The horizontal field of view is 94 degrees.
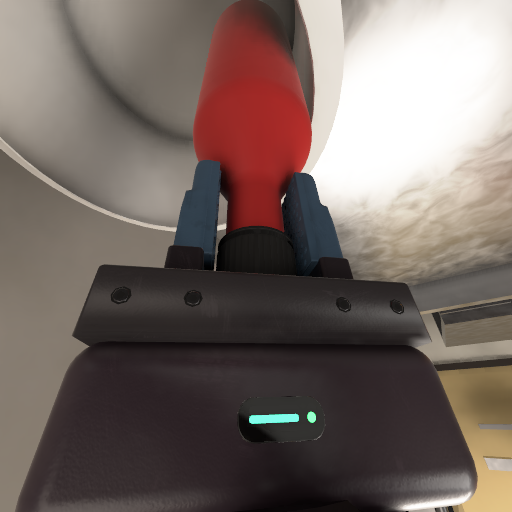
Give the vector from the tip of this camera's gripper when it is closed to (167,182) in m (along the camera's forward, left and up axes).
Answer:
(0.202, 0.121, 0.070)

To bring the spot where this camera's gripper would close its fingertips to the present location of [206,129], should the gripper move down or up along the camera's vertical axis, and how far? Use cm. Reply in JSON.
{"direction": "up", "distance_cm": 3.1}

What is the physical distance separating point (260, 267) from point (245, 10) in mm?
201

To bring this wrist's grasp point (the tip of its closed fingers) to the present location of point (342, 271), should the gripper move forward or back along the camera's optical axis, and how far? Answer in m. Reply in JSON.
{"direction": "back", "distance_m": 0.044}

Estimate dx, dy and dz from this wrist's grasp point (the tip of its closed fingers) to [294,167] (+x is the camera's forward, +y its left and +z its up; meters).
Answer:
(-0.005, -0.022, 0.014)

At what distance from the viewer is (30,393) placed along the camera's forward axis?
32.9 cm

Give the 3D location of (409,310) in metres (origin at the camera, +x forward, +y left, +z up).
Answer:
(0.073, -0.047, -0.017)

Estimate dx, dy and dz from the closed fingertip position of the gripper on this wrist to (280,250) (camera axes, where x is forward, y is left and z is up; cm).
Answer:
(-4.2, -1.1, -3.0)

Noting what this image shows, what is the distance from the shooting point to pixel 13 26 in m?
0.202

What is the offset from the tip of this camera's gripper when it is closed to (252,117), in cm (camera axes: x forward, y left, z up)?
(-1.9, -0.1, 3.1)

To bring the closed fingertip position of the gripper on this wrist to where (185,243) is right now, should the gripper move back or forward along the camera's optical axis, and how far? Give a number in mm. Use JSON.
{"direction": "back", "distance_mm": 48}

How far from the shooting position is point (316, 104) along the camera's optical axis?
167mm

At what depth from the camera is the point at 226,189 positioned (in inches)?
4.51

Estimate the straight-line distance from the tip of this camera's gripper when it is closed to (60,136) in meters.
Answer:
0.254

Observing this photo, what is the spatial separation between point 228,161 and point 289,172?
0.031 meters

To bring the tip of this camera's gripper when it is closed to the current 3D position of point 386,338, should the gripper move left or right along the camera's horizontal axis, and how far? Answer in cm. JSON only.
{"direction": "right", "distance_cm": 3.9}

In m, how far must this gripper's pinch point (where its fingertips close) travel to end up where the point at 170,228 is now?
0.183

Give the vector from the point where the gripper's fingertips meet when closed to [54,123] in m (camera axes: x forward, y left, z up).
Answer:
(0.116, 0.206, 0.104)

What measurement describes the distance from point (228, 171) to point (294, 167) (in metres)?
0.035

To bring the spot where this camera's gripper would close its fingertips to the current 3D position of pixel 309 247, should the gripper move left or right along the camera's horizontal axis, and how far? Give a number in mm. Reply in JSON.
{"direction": "right", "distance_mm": 22}
